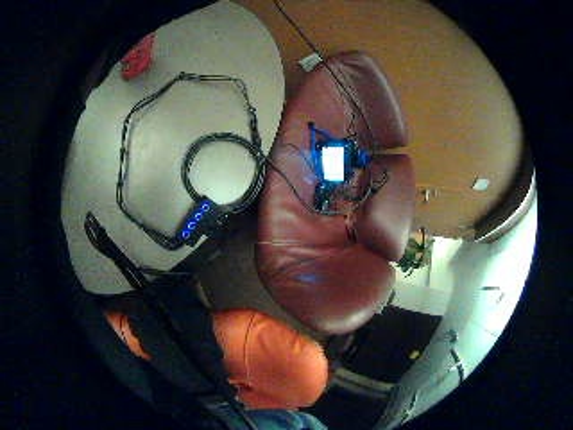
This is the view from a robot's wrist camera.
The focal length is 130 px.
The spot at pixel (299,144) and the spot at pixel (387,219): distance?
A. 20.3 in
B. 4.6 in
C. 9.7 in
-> A
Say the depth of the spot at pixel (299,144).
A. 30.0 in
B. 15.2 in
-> B
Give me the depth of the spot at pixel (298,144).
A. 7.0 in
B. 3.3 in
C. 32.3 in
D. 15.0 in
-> D
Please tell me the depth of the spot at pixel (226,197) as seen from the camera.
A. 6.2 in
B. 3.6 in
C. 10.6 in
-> C
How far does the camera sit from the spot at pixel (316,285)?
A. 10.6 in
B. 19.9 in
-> A
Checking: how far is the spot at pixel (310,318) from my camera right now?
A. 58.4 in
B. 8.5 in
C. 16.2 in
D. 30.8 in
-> B
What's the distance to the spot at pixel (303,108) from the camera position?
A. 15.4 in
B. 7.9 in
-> A
